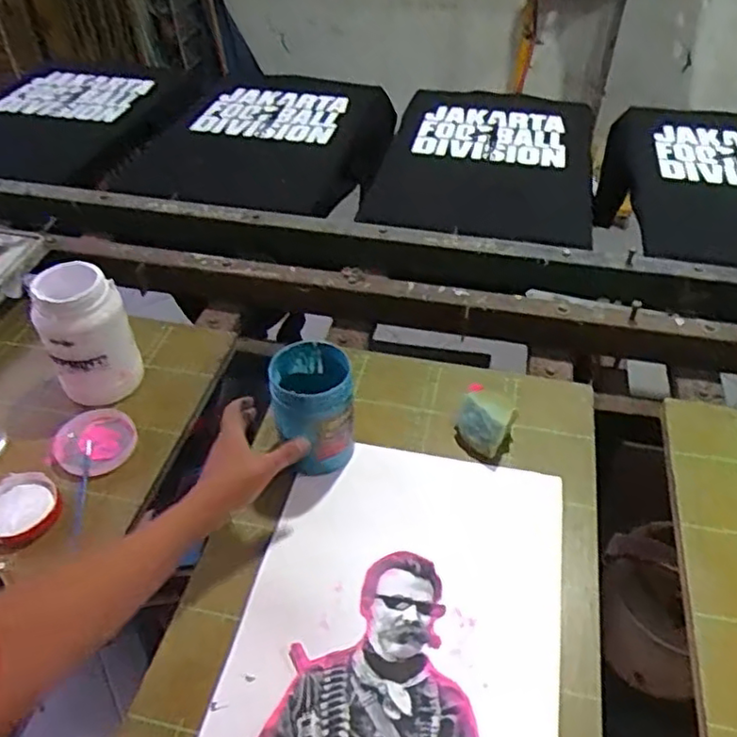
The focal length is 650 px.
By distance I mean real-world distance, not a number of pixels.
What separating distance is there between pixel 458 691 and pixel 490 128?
3.738 ft

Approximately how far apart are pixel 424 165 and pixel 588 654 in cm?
97.3

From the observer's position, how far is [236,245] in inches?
42.25

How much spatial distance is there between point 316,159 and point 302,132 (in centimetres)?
6.4

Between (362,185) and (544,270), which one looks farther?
(362,185)

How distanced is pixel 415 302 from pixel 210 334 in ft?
0.951

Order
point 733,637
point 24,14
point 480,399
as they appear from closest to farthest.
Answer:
1. point 733,637
2. point 480,399
3. point 24,14

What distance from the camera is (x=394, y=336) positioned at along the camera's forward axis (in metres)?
0.961

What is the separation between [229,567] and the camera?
2.160 feet

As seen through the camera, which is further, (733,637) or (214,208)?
(214,208)

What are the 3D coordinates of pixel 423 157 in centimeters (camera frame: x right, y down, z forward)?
(10.9, -41.7, 129.6)

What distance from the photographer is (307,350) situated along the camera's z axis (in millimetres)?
722

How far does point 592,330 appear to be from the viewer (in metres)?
0.897

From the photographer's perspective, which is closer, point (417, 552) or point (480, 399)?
point (417, 552)

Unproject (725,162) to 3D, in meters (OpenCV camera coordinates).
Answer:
(0.699, -0.403, 1.276)

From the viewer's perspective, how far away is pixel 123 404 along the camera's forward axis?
0.816 meters

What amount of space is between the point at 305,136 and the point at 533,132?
1.568ft

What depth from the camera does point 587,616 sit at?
0.631 m

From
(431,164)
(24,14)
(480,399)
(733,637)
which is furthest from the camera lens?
(24,14)

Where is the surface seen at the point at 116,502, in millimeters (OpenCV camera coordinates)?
(-273, 146, 713)

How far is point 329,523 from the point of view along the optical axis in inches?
27.44

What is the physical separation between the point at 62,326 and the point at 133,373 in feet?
0.346

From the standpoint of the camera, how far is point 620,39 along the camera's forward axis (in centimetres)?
249.7
